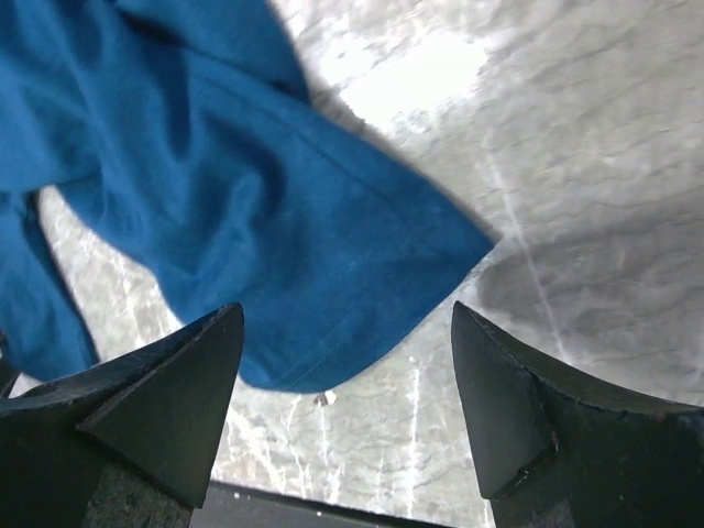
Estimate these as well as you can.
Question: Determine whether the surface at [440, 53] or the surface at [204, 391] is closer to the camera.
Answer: The surface at [204, 391] is nearer.

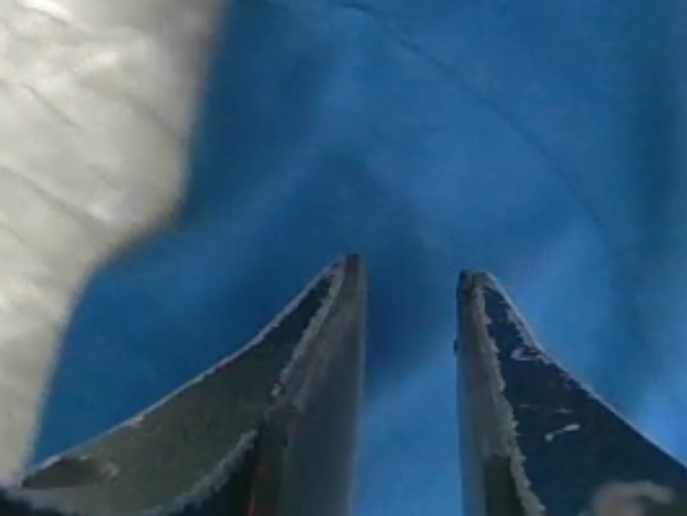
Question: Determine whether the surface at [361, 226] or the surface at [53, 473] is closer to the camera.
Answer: The surface at [53, 473] is nearer.

